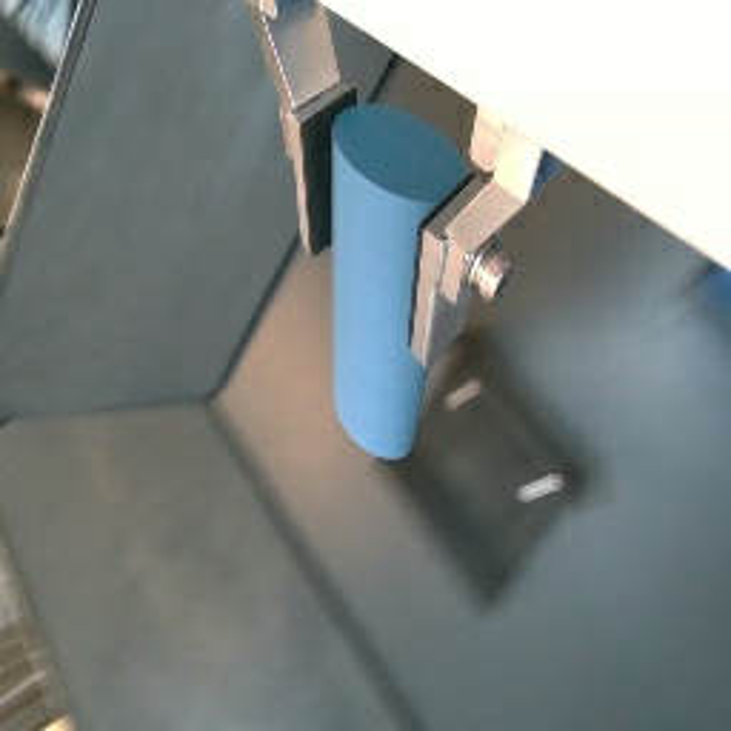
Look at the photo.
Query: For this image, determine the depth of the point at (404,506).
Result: 38.5 centimeters
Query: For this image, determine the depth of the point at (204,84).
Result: 36.2 centimeters
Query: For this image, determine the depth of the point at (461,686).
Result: 36.6 centimeters
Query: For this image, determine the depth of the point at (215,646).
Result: 38.9 centimeters
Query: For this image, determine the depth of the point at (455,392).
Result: 35.2 centimeters
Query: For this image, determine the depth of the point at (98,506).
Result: 42.8 centimeters
